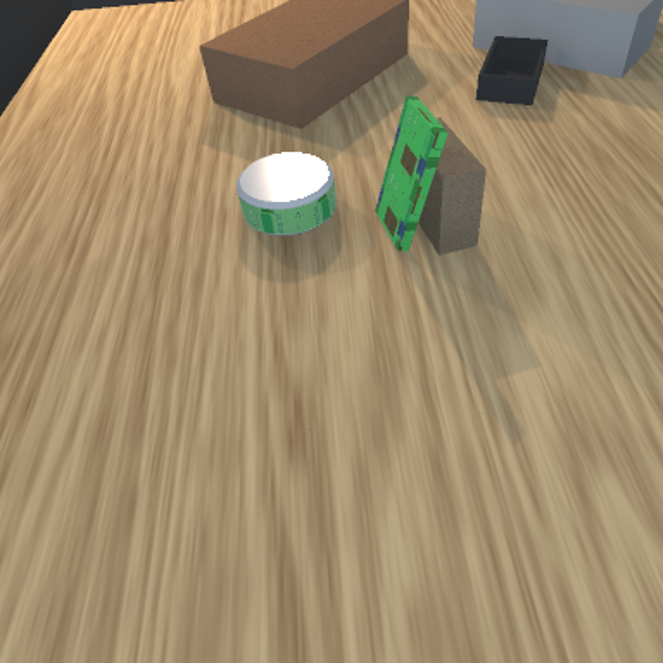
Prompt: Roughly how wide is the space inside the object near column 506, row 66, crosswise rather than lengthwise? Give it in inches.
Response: 2.1 inches.

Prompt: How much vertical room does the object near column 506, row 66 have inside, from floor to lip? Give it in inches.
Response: 0.9 inches.

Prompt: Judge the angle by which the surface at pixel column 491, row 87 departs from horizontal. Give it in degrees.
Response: 90 deg.

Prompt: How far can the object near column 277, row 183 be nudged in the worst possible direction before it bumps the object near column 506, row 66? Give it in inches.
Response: 9.1 inches.

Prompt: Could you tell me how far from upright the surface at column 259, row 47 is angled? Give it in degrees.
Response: 90 deg.

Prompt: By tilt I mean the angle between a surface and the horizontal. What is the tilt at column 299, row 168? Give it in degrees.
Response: 0 deg.

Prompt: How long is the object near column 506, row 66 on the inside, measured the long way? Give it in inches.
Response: 4.0 inches.

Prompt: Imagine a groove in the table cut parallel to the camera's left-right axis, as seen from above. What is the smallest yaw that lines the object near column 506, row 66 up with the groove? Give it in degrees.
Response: 70 deg.

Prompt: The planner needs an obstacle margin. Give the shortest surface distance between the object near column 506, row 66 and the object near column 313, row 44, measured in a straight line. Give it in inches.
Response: 4.2 inches.

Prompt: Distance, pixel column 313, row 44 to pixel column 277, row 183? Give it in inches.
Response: 8.8 inches.

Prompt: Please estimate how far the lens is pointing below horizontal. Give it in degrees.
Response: 47 deg.

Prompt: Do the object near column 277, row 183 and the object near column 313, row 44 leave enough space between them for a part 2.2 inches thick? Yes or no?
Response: Yes.

